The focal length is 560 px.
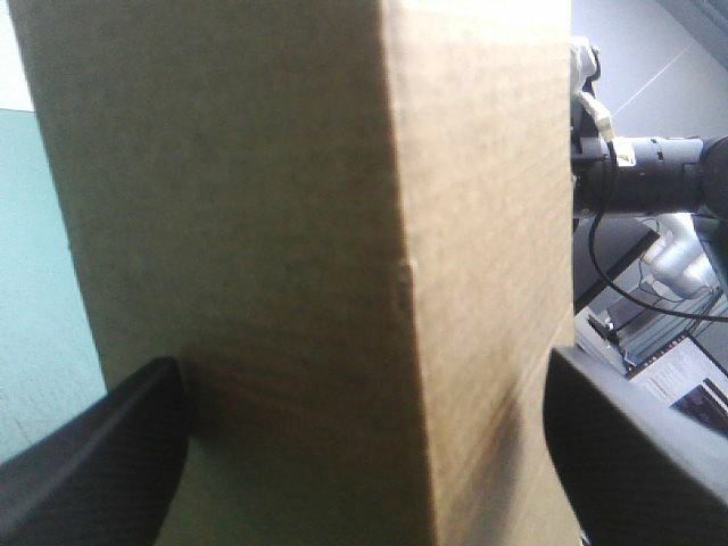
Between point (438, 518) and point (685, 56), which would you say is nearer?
point (438, 518)

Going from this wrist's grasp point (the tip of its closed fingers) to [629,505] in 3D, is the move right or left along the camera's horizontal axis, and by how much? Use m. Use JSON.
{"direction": "right", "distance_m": 0.040}

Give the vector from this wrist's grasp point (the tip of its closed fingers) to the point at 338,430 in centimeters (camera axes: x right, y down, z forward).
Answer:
(-0.5, -0.1, -2.6)

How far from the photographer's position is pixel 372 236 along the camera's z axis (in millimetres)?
80

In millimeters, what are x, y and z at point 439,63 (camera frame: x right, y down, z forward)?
(12, -27, 84)

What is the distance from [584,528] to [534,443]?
0.029m

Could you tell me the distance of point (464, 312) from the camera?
9.5cm

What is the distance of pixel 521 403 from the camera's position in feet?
0.402

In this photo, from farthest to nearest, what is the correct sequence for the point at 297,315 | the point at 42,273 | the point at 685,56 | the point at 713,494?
the point at 685,56 → the point at 42,273 → the point at 297,315 → the point at 713,494

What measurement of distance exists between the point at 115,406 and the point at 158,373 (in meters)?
0.013

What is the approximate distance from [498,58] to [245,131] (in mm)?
49

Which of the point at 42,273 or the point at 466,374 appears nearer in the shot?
the point at 466,374

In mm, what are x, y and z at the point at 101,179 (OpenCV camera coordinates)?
(-54, -14, 119)

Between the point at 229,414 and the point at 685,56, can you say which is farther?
the point at 685,56

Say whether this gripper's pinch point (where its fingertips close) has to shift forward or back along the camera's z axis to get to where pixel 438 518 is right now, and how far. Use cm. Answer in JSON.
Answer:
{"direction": "back", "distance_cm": 3.2}

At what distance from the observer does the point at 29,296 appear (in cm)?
47.7

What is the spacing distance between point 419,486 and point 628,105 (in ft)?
8.747

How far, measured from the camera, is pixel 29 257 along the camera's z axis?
50.9 cm

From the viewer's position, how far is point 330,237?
84mm

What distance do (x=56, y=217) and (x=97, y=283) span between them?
0.506m

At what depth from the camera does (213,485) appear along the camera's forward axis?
0.403 ft

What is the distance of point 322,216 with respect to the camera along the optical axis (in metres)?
0.084

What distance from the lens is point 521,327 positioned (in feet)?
0.402

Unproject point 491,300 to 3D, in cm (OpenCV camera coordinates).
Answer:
(2.5, 1.1, 10.6)

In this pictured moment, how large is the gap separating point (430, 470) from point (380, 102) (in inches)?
2.16

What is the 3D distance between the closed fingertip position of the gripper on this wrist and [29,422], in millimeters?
374

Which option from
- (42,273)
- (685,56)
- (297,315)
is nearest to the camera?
(297,315)
